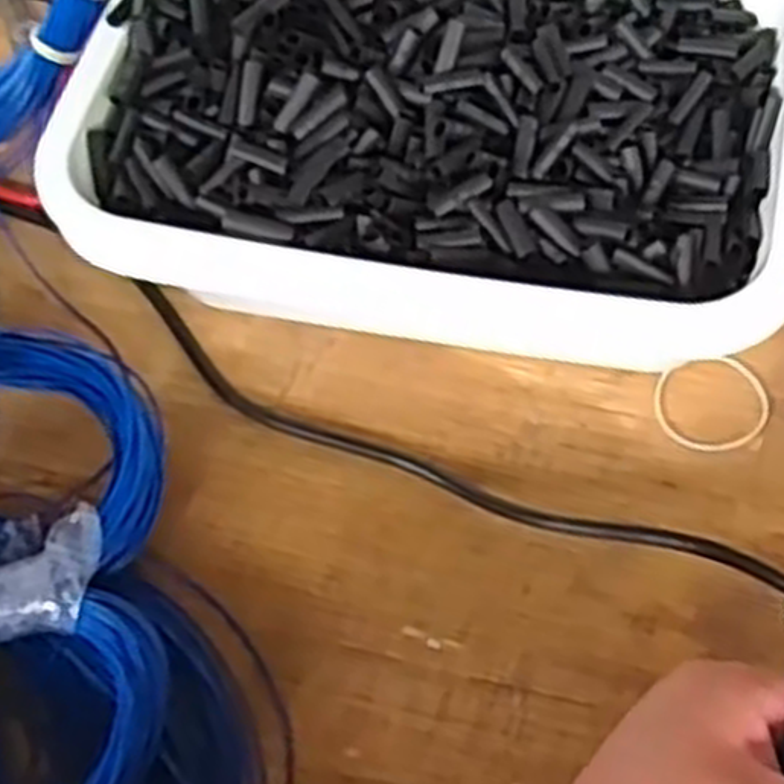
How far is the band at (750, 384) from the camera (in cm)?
50.1
